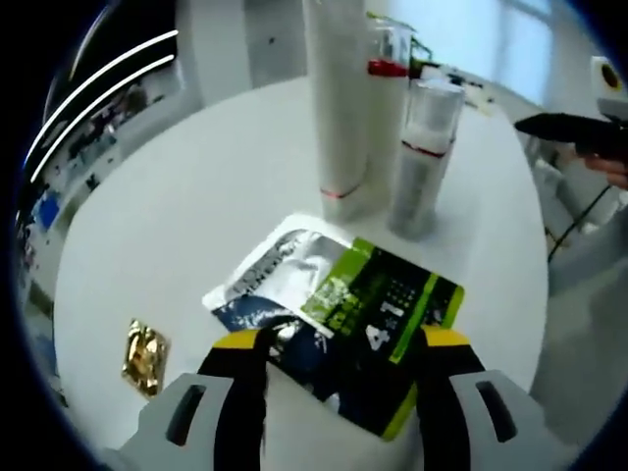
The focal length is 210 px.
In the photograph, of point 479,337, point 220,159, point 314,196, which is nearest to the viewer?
point 479,337

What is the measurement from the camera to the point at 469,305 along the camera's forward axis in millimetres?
127

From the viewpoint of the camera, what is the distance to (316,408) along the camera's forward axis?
0.300 feet

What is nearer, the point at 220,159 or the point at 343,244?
the point at 343,244

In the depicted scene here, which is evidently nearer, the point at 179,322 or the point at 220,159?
the point at 179,322

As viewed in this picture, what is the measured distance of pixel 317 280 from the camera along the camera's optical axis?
144 millimetres

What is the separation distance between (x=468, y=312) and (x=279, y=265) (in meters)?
0.148

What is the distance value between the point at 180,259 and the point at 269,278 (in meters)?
0.105

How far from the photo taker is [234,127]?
0.383 meters

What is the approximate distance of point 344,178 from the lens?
5.63 inches

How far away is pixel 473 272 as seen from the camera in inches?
5.71

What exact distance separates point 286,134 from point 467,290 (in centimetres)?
33.9

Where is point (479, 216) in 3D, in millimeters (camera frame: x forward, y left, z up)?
(185, -157, 27)

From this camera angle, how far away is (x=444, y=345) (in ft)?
0.249

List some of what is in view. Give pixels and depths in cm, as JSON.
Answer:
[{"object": "flat glossy green-and-silver sachet", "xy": [339, 314], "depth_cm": 12.7}]

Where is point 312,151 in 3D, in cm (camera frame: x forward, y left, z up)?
(26.9, 3.0, 12.4)

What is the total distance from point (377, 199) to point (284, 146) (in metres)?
0.184

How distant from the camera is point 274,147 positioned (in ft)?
0.937
